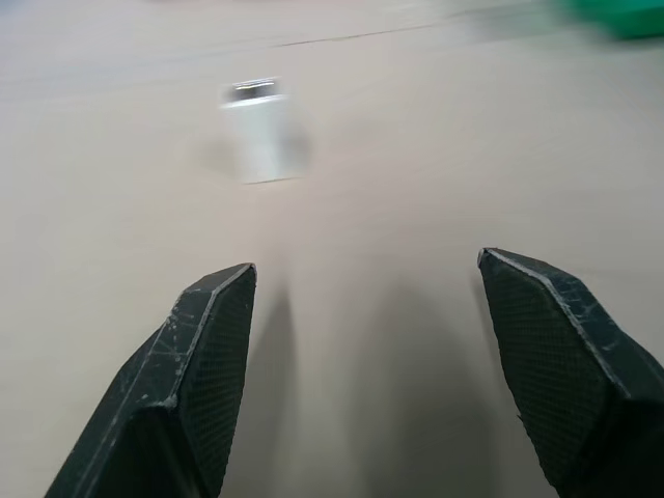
is the surface at (x=525, y=313) behind the surface at (x=306, y=147) depth-wise -> no
Tell me the distance from the viewpoint to the surface at (x=264, y=121). Use millimeters. No need to be exact. -> 153 mm
Tell me how much more distant the surface at (x=236, y=344) is than the surface at (x=151, y=338). Use millimeters. No need to be exact. -> 20 mm
Please report the distance between the lens and the surface at (x=286, y=193). Use millimeters. No need to be exact. -> 163 mm
More than 30 mm between the camera and the surface at (x=142, y=371)? -> yes
